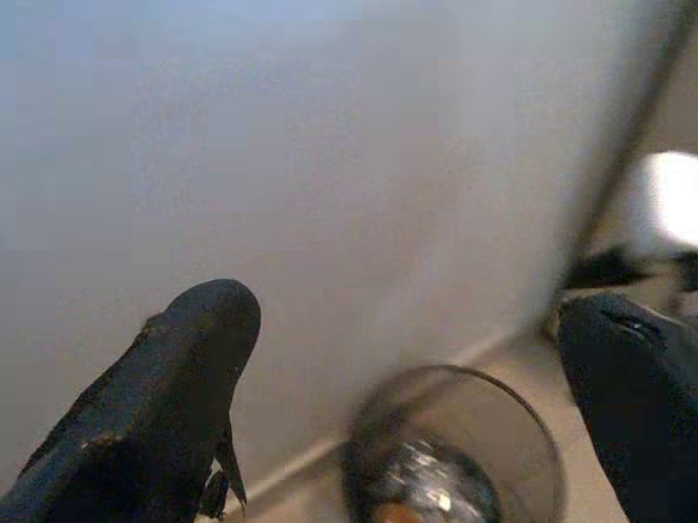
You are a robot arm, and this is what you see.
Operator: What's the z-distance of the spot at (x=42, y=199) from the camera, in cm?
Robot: ~25.0 cm
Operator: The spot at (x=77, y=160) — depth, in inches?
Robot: ~9.7 in
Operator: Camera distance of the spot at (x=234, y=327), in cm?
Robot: ~9.0 cm
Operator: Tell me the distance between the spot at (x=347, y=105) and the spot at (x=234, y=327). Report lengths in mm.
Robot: ~257 mm
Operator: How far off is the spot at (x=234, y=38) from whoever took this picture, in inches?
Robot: ~9.8 in
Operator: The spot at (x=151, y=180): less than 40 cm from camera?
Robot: Yes
